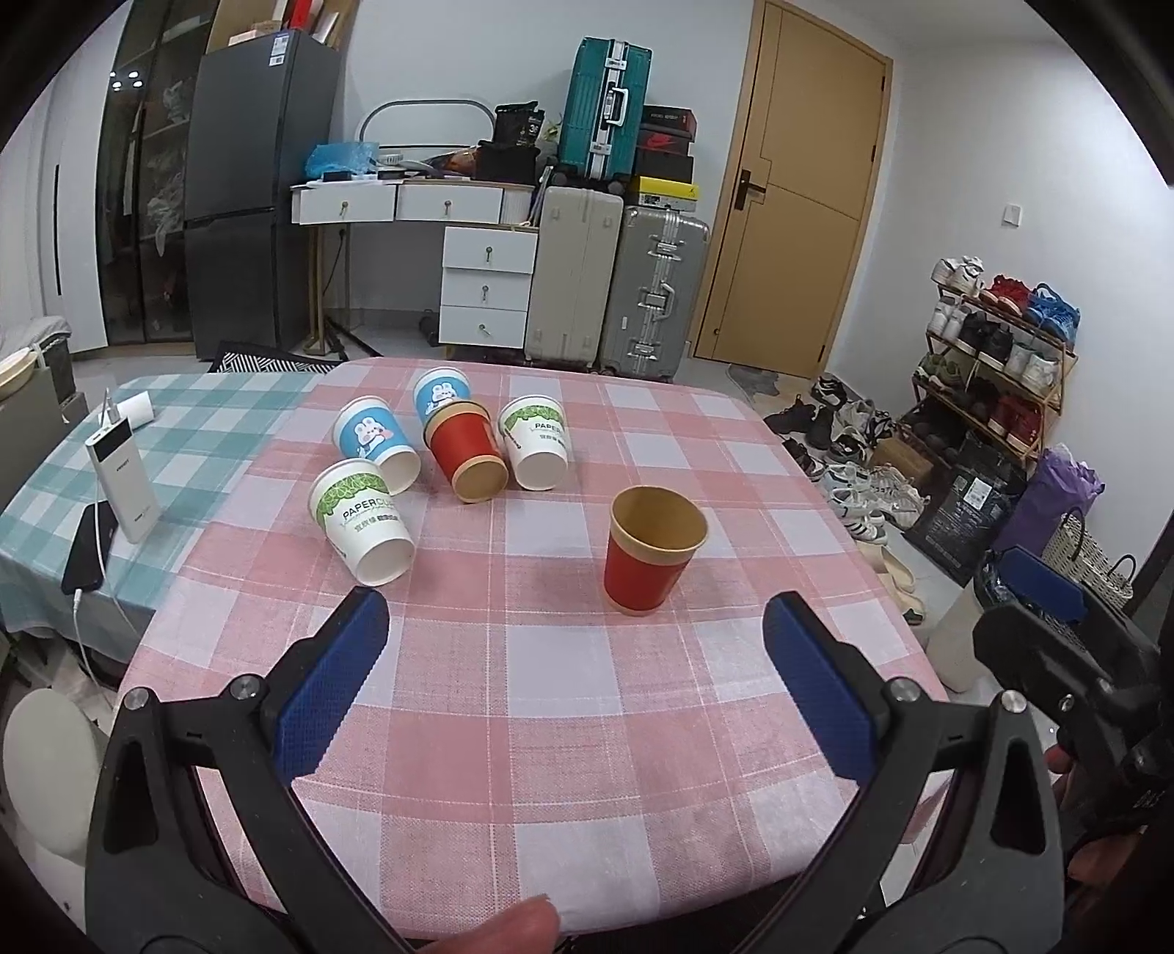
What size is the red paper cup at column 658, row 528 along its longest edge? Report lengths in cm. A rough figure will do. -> 10
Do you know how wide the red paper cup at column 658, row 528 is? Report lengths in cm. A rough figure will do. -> 6
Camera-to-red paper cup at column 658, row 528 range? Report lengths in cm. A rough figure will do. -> 36
